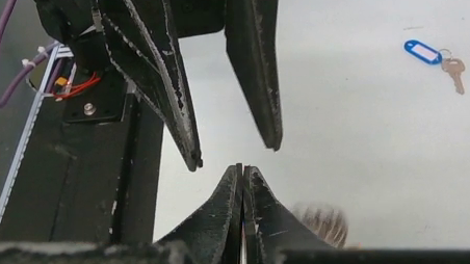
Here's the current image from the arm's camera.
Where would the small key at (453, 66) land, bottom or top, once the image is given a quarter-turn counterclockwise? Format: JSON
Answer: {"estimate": "top"}
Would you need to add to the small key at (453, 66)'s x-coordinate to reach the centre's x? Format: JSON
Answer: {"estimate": "no"}
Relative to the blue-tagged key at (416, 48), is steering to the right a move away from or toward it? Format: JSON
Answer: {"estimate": "toward"}
